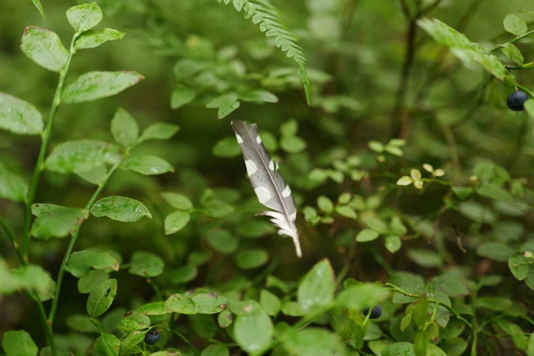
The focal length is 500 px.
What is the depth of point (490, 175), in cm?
24.9
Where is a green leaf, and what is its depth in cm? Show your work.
Position in the image: (463, 47)
Opposite edges: (420, 19), (504, 75)
Size in pixels = sqrt((504 - 420)^2 + (75 - 19)^2) = 101 px
Actual size ≈ 3.6 cm
Depth = focal length * actual size / size in pixels = 500 * 3.6 / 101 = 17.8 cm
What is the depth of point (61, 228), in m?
0.16
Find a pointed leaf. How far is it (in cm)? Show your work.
Position in the image: (99, 85)
Opposite edges: (61, 95), (142, 75)
Size in pixels = sqrt((142 - 61)^2 + (95 - 75)^2) = 83 px
Actual size ≈ 3.1 cm
Depth = focal length * actual size / size in pixels = 500 * 3.1 / 83 = 18.7 cm
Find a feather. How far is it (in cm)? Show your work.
Position in the image: (267, 181)
Opposite edges: (239, 120), (301, 255)
Size in pixels = sqrt((301 - 239)^2 + (255 - 120)^2) = 149 px
Actual size ≈ 6.2 cm
Depth = focal length * actual size / size in pixels = 500 * 6.2 / 149 = 20.8 cm
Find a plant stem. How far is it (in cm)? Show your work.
Position in the image: (44, 149)
Opposite edges: (24, 258), (77, 33)
Size in pixels = sqrt((77 - 24)^2 + (258 - 33)^2) = 231 px
Actual size ≈ 8.0 cm
Depth = focal length * actual size / size in pixels = 500 * 8.0 / 231 = 17.3 cm
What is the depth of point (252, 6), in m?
0.21
